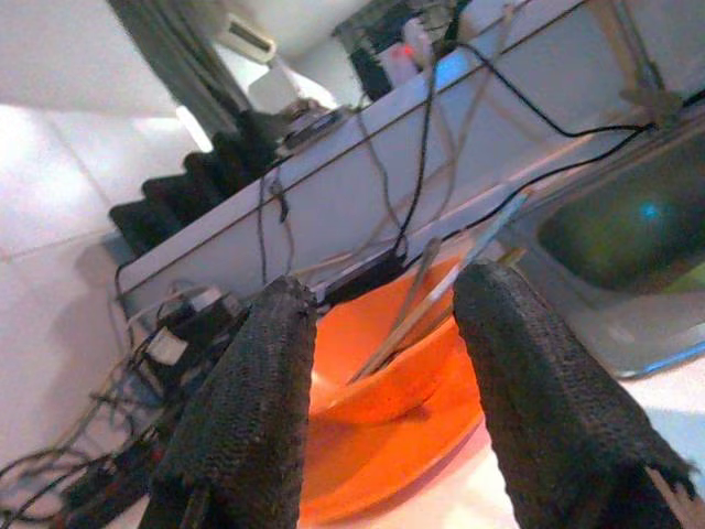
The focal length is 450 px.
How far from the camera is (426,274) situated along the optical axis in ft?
1.342

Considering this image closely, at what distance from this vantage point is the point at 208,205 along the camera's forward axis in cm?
79.1

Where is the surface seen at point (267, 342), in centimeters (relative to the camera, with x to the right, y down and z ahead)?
(-1.5, 1.2, 7.4)

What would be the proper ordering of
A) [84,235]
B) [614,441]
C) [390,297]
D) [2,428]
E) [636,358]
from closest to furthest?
[614,441]
[636,358]
[390,297]
[2,428]
[84,235]

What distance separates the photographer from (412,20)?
618mm

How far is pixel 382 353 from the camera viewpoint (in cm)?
34.6

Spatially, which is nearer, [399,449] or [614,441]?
[614,441]

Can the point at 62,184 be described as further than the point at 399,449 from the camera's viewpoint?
Yes

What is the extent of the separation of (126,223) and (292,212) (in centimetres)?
33.9

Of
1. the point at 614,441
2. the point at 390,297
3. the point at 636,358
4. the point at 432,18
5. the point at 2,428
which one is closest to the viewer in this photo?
the point at 614,441

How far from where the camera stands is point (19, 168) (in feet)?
2.573

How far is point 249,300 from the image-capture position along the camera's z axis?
0.765 m

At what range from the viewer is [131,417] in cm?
71.1

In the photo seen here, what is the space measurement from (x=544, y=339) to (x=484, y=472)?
20.3 centimetres

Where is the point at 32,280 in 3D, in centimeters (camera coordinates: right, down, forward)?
(-51.3, 2.0, 70.4)

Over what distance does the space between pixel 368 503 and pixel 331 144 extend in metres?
0.522

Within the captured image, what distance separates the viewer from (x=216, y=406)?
0.063 meters

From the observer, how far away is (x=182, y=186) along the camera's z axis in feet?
2.661

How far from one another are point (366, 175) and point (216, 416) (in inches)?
24.99

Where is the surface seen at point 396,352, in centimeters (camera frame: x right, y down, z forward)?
(3.2, 6.6, 34.9)

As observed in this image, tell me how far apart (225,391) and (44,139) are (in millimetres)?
1028

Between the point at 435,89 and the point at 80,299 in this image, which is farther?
the point at 80,299

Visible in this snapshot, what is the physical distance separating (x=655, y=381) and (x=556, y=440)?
0.719 ft
